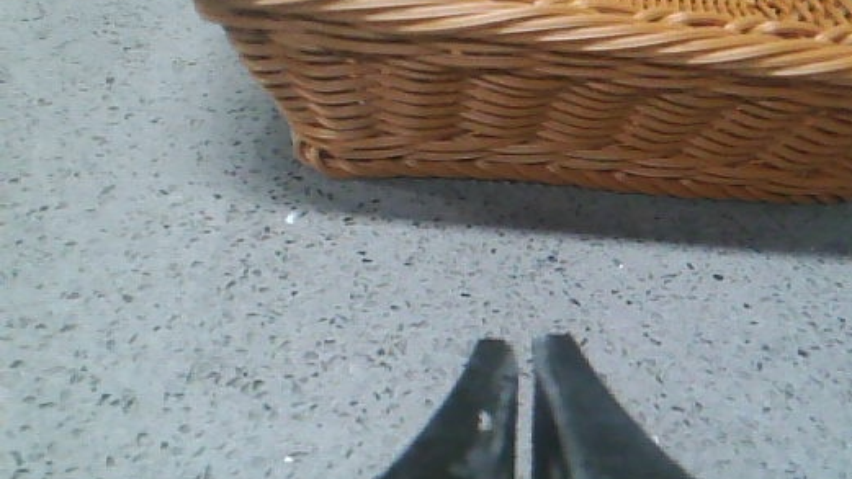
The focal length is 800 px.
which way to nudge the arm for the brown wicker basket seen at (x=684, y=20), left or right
Looks like right.
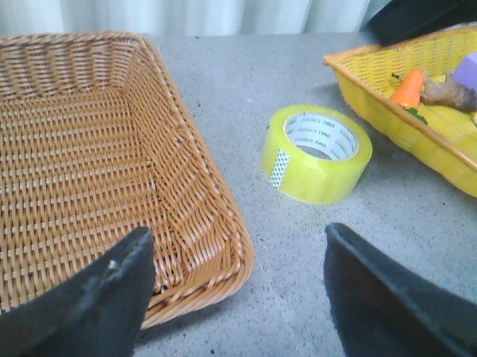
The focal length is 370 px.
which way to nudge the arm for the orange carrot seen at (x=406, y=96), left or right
Looks like right.
